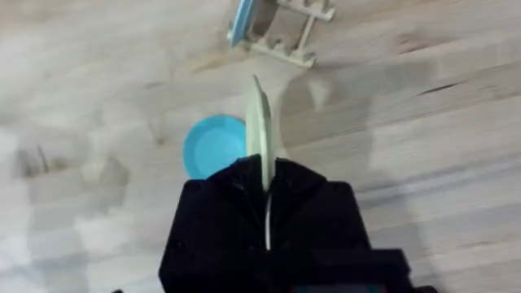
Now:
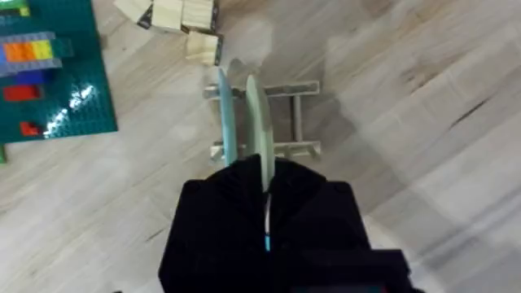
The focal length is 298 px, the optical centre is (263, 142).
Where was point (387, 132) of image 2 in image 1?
[369, 77]
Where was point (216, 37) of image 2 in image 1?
out of view
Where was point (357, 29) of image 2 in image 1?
out of view
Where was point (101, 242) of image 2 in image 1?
[111, 72]
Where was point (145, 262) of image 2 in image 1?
[136, 102]
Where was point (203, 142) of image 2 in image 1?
[226, 24]
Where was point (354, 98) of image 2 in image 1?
[355, 39]
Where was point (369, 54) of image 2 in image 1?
[380, 9]
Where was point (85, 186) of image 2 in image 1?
[121, 21]
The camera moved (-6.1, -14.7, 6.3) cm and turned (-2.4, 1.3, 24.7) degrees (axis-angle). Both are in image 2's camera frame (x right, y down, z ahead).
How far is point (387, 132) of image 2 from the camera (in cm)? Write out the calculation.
In image 1: (369, 77)
Lens distortion: small
Without the rotation = (369, 77) rotated by (2.4, -1.3, -24.7) degrees = (323, 27)
Disparity in y = 27 - 132 = -105 px
Pixels from centre = 27 - 142 = -115 px
Depth = (focal length * move down - pixels from centre * move ahead) / disparity = (298 * (-14.7) - (-115) * 6.3) / (-105) = (-4380.6 - (-724.5)) / (-105) = -3656.1 / (-105) = 34.8 cm
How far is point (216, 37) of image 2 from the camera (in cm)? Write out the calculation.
In image 1: out of view, so can't triangulate
Estimated depth ~ 30.5 cm
